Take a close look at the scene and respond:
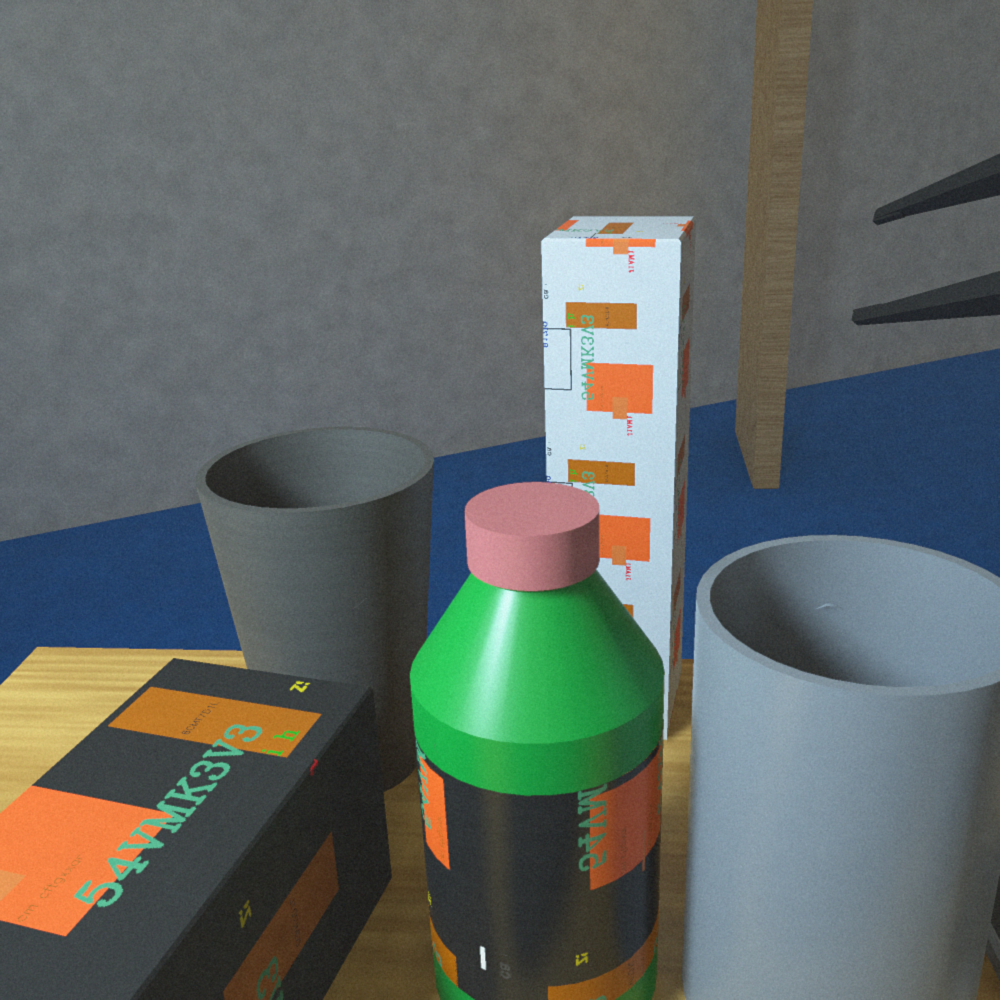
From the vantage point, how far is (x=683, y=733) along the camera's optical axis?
384 mm

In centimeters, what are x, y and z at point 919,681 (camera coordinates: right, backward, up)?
(10.6, -26.9, -4.6)

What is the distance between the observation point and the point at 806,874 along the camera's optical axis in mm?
224

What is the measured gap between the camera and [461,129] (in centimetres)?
279.5

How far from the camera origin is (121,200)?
251.0 centimetres

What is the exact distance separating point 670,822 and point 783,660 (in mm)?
89

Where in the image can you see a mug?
(842, 775)

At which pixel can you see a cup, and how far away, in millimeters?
[329,562], 311 millimeters

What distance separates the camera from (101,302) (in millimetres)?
2569

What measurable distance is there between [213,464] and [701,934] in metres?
0.201

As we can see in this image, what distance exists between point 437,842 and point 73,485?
2663 millimetres

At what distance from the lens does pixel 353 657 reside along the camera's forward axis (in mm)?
329

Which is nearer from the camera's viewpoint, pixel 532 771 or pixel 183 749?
pixel 532 771

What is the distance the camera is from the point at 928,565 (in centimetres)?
25.7

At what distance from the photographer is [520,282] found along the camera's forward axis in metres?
3.018

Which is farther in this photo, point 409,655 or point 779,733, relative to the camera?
point 409,655

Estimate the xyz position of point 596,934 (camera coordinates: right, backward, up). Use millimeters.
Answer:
(23, -248, -102)

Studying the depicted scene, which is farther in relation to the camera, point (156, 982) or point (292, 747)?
point (292, 747)

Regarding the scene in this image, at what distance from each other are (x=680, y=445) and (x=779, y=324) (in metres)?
2.377
